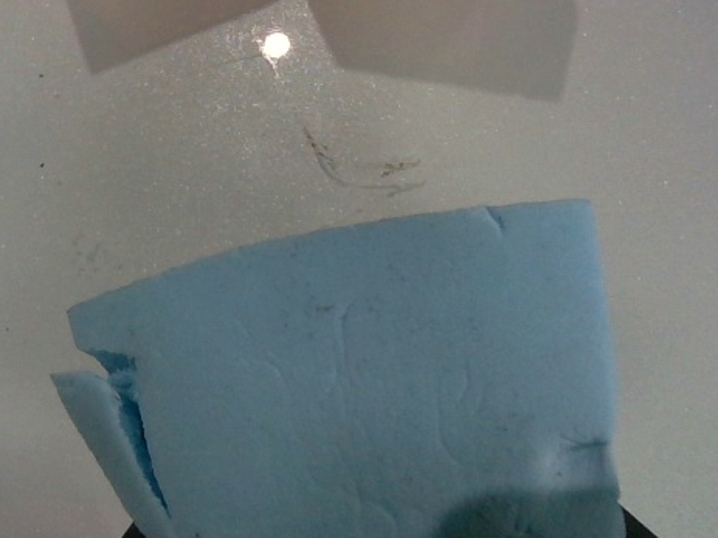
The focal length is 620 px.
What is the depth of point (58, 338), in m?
0.182
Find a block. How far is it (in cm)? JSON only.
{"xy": [354, 422], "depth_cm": 6.4}
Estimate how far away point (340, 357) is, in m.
0.065
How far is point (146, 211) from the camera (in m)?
0.181
